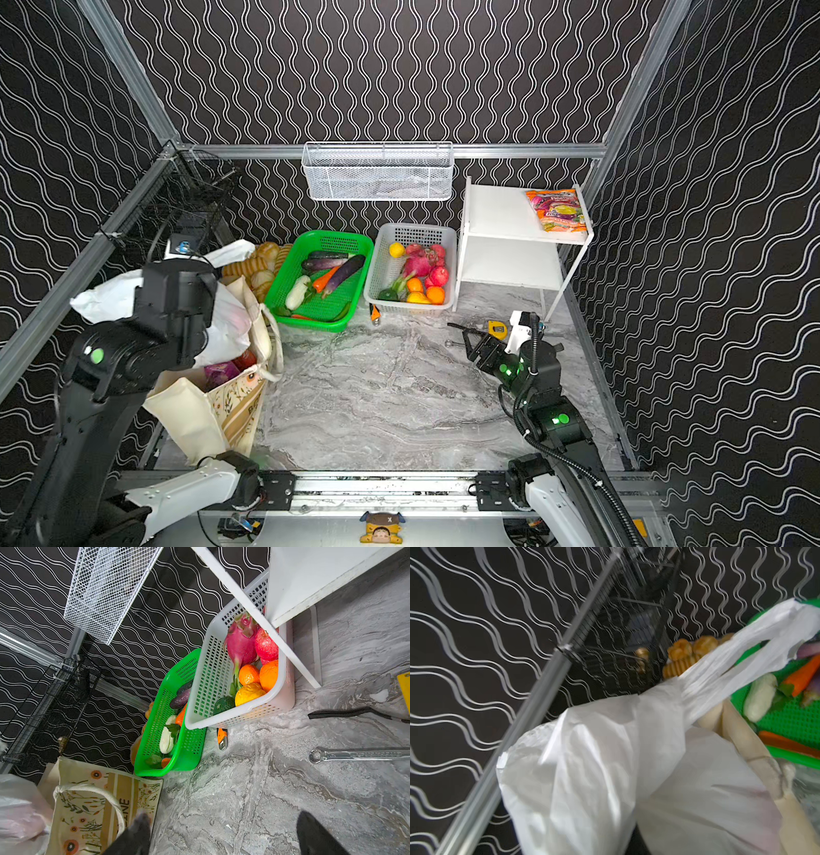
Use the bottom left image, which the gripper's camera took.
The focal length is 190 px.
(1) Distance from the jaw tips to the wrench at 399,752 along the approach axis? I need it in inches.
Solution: The wrench at 399,752: 4.9 in.
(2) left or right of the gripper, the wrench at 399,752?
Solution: Right for the wrench at 399,752.
